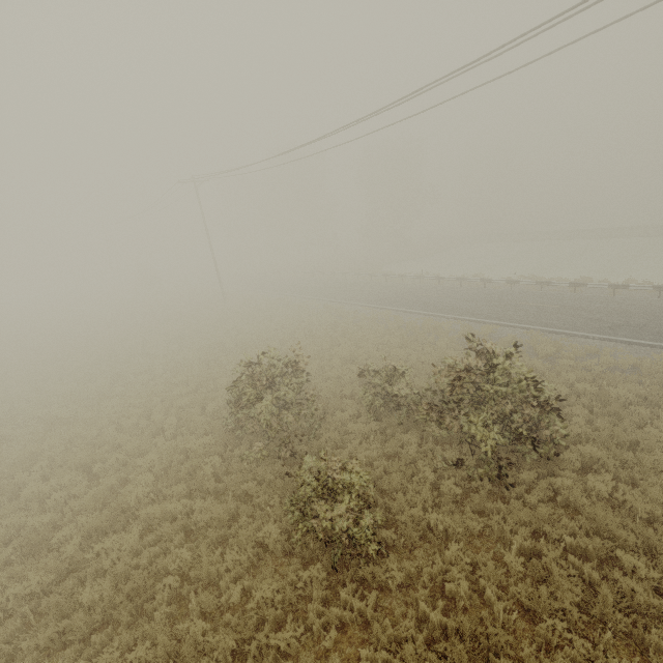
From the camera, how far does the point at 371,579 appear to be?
650 cm

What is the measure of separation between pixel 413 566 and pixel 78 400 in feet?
54.2

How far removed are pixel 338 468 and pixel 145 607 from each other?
4.62m

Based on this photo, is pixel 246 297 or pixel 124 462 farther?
pixel 246 297

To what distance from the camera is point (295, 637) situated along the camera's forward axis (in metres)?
5.95

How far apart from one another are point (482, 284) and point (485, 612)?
25626 mm

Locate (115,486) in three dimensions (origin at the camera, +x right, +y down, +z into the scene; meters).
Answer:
(-6.64, 4.76, 10.19)

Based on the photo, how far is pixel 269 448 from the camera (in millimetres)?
10570

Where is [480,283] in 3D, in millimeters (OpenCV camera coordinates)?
(12507, -4053, 27891)

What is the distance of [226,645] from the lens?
5.50 meters

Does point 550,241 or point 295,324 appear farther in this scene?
point 550,241

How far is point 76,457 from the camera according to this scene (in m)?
11.4

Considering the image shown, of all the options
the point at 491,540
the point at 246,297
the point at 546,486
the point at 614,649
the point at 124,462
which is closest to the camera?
the point at 614,649

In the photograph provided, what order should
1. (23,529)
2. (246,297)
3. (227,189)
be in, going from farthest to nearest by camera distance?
(227,189) → (246,297) → (23,529)

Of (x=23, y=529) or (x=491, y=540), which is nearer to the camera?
(x=491, y=540)

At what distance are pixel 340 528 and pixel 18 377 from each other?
77.4 feet

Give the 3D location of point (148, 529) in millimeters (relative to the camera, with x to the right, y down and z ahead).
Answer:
(-4839, 5250, 8773)

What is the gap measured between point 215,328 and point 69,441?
13481 mm

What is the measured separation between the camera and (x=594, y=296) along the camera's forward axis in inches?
808

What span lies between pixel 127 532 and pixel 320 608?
524 centimetres

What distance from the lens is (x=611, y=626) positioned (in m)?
5.47

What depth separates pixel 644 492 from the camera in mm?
7684
